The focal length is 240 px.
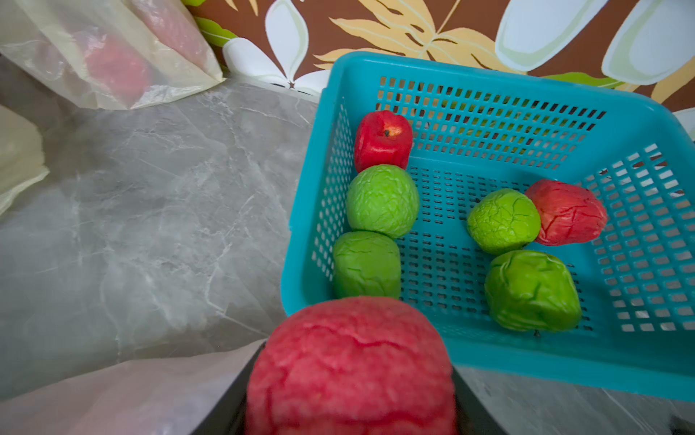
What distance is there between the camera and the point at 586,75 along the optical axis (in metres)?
0.279

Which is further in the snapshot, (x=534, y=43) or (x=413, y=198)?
(x=534, y=43)

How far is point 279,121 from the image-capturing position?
0.352 meters

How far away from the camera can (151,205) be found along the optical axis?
0.282m

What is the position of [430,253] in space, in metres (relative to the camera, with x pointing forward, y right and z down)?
(0.275, 0.096, 0.038)

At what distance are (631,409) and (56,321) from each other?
54.0 cm

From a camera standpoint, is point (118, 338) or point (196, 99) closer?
point (118, 338)

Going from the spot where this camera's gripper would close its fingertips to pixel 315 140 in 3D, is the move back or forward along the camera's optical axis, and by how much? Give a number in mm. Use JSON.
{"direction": "forward", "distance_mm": 108}

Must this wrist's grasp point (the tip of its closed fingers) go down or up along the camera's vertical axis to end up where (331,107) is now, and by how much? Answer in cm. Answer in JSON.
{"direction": "up", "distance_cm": 14.2}

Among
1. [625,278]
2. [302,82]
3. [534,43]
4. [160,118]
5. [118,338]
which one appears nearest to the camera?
[118,338]

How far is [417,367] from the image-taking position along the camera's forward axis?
0.064 m

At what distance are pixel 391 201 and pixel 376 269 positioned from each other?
0.061 metres

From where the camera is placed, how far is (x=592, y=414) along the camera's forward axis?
223mm

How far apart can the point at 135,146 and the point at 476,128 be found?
43.1 cm

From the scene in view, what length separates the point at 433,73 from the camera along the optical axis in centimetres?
25.7

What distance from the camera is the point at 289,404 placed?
0.197 ft

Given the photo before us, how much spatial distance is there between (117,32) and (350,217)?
0.335 meters

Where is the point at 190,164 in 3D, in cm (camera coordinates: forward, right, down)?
(31.1, -19.8, -6.3)

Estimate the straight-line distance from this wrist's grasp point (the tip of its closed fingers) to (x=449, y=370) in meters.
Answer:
0.040

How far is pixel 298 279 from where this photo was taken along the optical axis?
0.501 ft

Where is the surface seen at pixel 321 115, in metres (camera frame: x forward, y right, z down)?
(0.216, -0.021, -0.084)

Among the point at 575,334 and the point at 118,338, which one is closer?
the point at 118,338

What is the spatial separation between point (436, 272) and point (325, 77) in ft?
1.018

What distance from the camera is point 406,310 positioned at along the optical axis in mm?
79

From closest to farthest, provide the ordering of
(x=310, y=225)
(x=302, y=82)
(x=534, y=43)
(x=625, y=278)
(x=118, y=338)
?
(x=310, y=225) → (x=118, y=338) → (x=625, y=278) → (x=534, y=43) → (x=302, y=82)

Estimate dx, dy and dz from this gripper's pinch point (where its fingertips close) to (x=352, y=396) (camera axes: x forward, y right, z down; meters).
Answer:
(-0.036, 0.001, -0.010)

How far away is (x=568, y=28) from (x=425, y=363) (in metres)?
0.356
